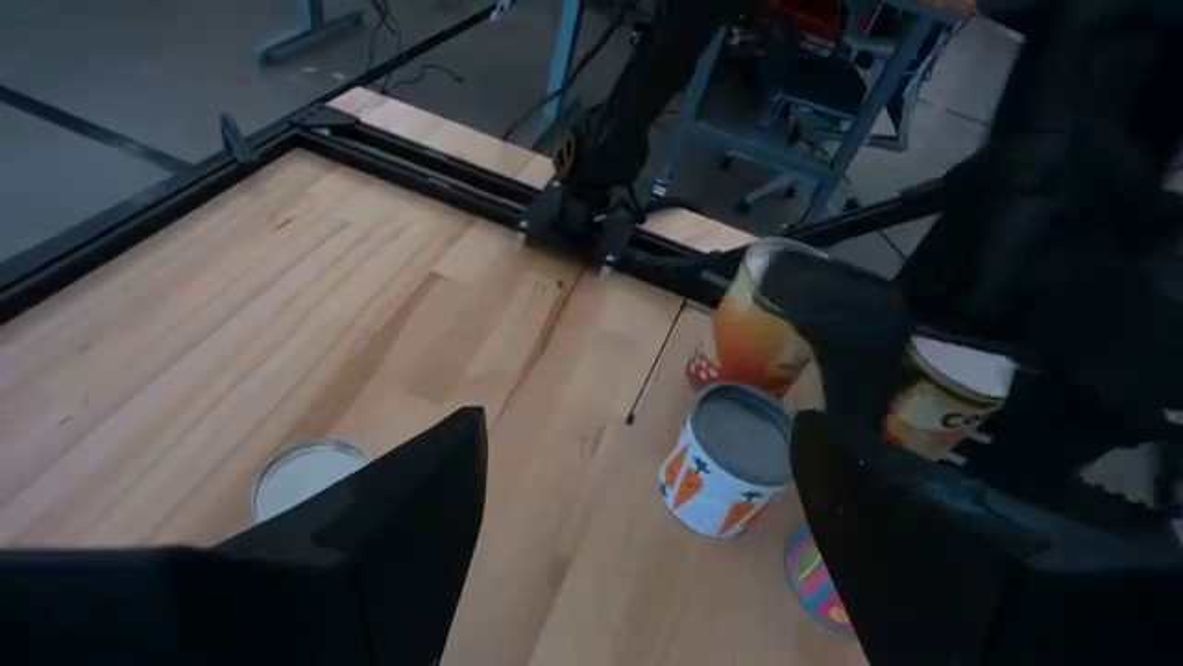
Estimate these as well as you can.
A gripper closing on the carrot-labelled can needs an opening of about 5.7 cm.
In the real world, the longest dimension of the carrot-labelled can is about 8.3 cm.
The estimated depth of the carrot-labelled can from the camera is 29.8 cm.
